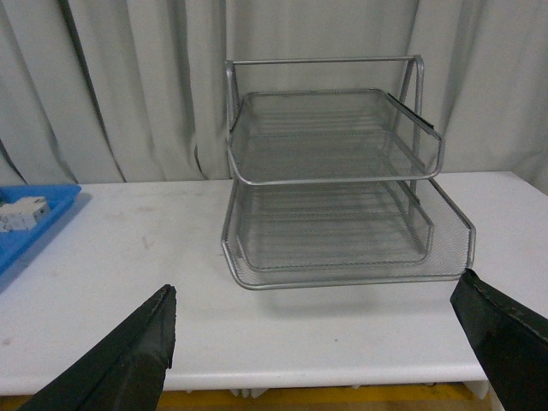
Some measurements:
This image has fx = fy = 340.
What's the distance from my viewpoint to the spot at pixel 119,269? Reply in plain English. Measured from the camera, the spot at pixel 119,269 is 51.8 centimetres away.
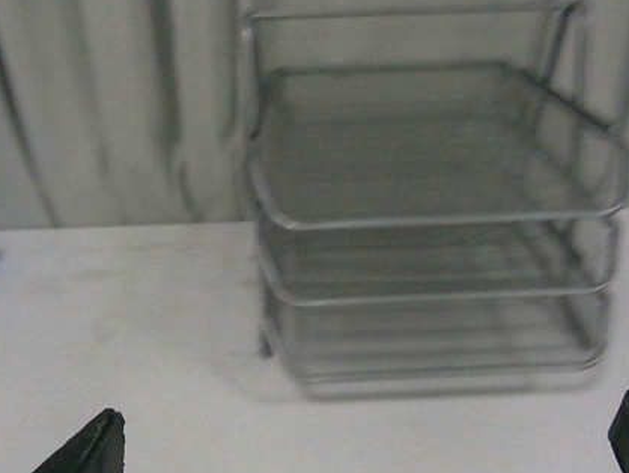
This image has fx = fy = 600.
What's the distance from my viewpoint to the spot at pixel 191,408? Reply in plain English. Measured from the camera, the spot at pixel 191,408 is 47.2 centimetres away.
